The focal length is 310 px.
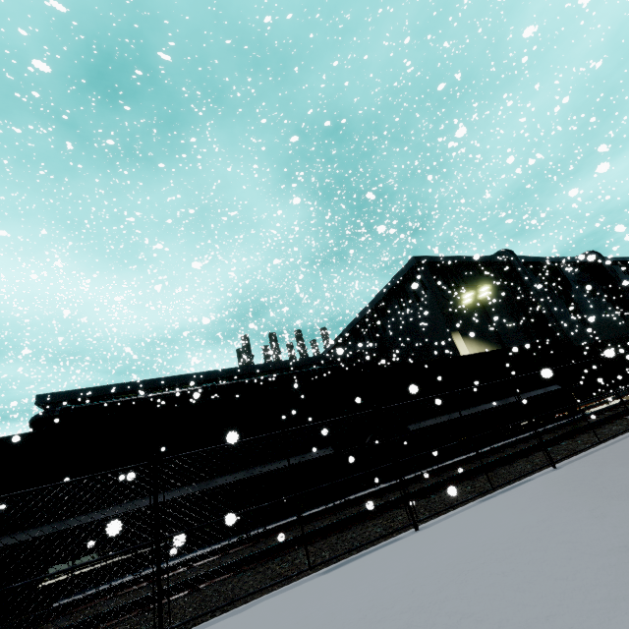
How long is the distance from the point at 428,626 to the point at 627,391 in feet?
86.0

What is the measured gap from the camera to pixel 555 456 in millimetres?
8094

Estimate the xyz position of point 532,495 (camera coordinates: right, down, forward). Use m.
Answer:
(3.97, 3.30, 5.73)

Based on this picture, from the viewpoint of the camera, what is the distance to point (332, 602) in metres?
3.79

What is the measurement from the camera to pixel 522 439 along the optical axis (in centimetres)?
1162

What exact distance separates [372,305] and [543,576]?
32.5 m

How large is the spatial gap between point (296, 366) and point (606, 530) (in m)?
27.5

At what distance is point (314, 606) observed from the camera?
3.81m

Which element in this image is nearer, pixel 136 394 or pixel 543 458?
pixel 543 458

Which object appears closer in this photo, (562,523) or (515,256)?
(562,523)

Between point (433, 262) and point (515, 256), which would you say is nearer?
point (433, 262)

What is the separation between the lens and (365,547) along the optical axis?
17.6ft

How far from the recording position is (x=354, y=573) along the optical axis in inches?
178

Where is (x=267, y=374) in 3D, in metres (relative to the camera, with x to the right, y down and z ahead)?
(-4.30, 5.57, 28.98)

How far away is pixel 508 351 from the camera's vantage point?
54.9 ft

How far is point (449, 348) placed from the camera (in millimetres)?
26750

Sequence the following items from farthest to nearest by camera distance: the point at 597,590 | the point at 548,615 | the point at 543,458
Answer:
1. the point at 543,458
2. the point at 597,590
3. the point at 548,615

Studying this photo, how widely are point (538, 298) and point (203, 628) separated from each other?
36212 mm

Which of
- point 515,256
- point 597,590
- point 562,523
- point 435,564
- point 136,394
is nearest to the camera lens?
point 597,590

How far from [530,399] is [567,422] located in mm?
2480

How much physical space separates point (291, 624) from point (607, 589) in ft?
10.8

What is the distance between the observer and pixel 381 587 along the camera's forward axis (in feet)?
12.5

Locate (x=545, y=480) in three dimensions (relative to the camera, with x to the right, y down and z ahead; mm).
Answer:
(4821, 3449, 6551)
